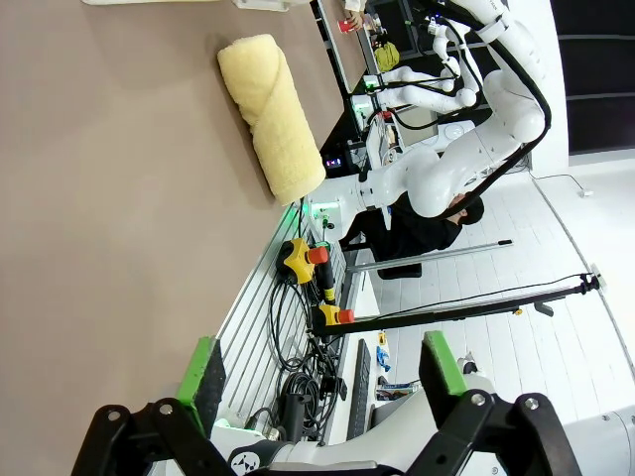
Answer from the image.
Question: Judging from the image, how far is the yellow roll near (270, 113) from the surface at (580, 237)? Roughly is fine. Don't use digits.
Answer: One hundred thirty-one inches.

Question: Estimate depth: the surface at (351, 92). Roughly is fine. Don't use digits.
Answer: Seventy-six inches.

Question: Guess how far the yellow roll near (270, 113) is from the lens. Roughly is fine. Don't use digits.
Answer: Sixteen inches.

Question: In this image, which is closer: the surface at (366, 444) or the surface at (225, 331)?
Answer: The surface at (366, 444).

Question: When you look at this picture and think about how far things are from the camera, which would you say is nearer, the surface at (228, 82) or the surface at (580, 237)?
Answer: The surface at (228, 82).

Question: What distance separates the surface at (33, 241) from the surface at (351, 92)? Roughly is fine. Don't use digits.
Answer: Seventy-nine inches.

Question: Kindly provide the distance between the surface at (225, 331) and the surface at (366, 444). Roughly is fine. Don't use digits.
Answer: Thirteen inches.

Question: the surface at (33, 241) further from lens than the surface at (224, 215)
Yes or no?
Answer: No.

